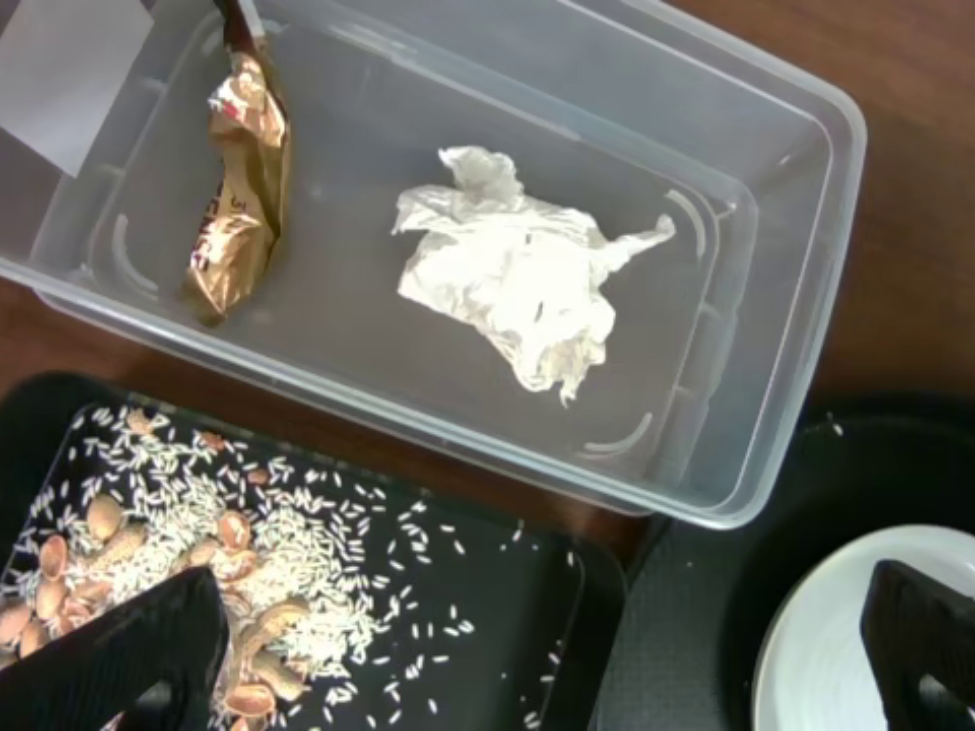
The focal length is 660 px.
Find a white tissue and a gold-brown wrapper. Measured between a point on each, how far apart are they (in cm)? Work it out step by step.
White tissue: at (514, 260), depth ≈ 29.6 cm
Gold-brown wrapper: at (244, 226), depth ≈ 28.9 cm
Difference in the image plane ≈ 11.9 cm
Depth difference = 29.6 - 28.9 = 0.7 cm
Total distance = sqrt(difference in the image plane^2 + depth difference^2) = sqrt(11.9^2 + 0.7^2) = 11.9 cm
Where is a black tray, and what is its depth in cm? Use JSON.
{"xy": [537, 587], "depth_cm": 32.7}
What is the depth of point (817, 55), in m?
0.40
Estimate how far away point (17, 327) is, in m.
0.30
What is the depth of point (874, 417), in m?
0.37
